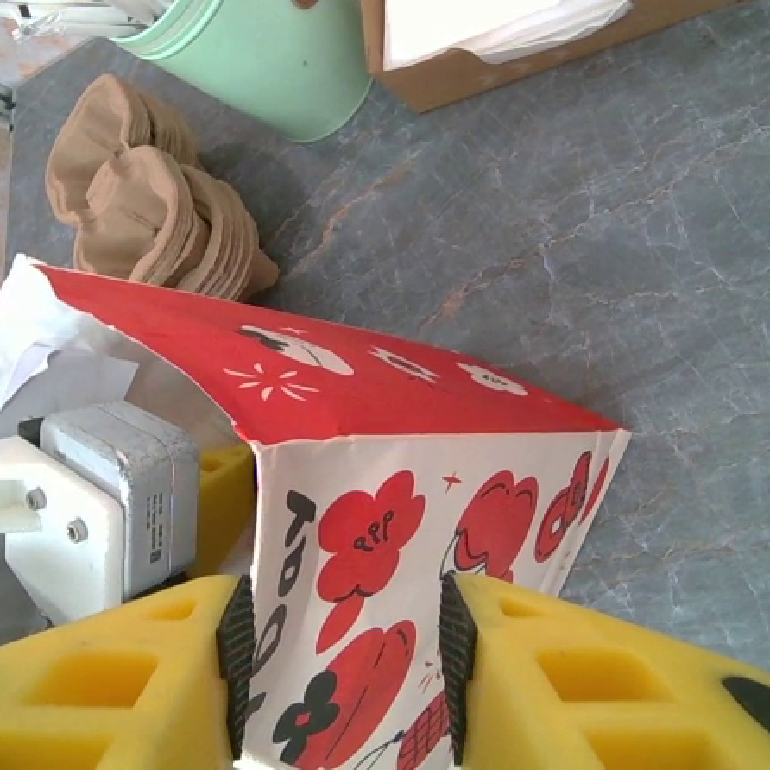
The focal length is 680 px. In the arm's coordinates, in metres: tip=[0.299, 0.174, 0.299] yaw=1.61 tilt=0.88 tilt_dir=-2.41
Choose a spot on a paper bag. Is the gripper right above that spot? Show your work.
Paper bag: at (415, 463)
Spot straight below the gripper: (712, 509)
Gap right in the picture ≈ -0.031 m
Gap up in the picture ≈ 0.020 m
Picture right, in the arm's axes = (cos(yaw), sin(yaw)) = (cos(1.61), sin(1.61)) = (-0.039, 0.999)
Picture up, in the arm's axes = (-sin(yaw), cos(yaw)) = (-0.999, -0.039)
Move = gap right × picture right + gap up × picture up = -0.031 × (-0.039, 0.999) + 0.020 × (-0.999, -0.039) = (-0.019, -0.032) m
New position = tip + move = (0.299, 0.174) + (-0.019, -0.032) = (0.280, 0.142) m
Distance to move = √((-0.019)² + (-0.032)²) = 0.037 m
Lined up (within 0.02 m)? 0.037 ≥ 0.02, so no
